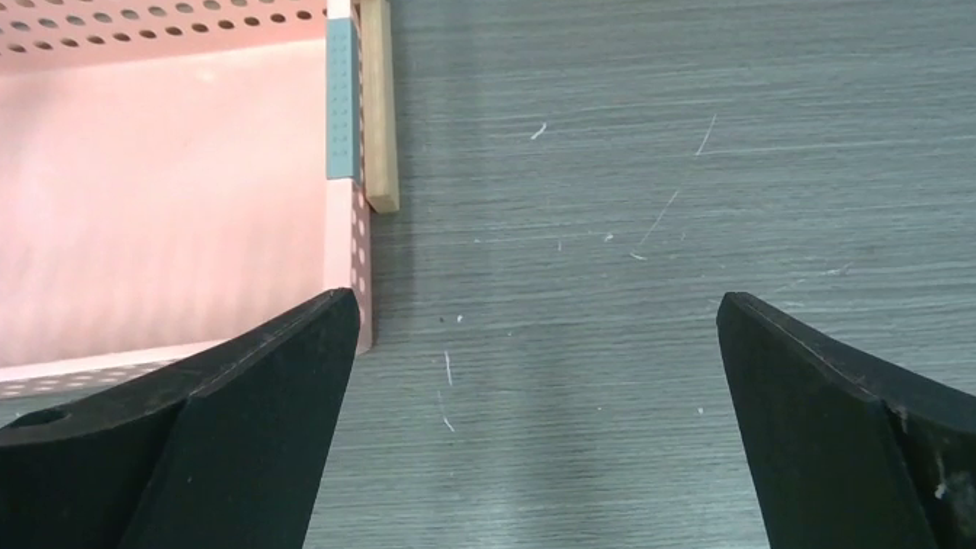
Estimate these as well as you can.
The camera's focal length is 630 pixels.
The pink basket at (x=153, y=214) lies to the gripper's left.
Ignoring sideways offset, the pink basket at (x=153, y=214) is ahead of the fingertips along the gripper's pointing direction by 0.14 m.
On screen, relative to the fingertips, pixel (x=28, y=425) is lower.
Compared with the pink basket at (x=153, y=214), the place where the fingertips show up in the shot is lower.
